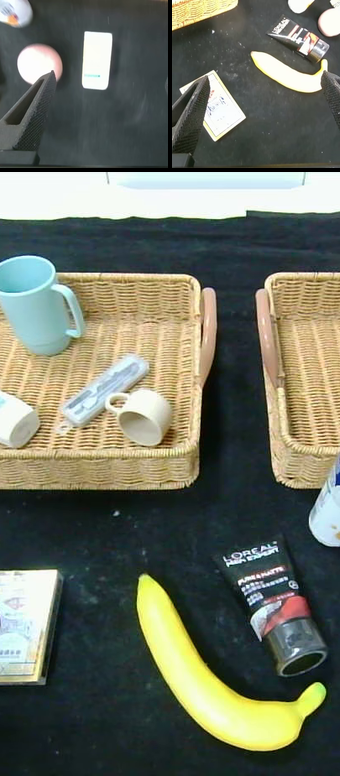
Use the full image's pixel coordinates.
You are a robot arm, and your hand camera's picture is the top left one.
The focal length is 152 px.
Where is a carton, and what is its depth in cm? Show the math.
Position in the image: (97, 59)
Endpoints: (94, 89), (98, 32)
Apparent span = √((98 - 94)² + (89 - 32)²) = 57 px
True span ≈ 8.5 cm
Depth = focal length × true span / apparent span = 152 × 8.5 / 57 = 22.7 cm
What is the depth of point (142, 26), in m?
0.251
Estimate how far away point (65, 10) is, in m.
0.250
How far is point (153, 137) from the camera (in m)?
0.282
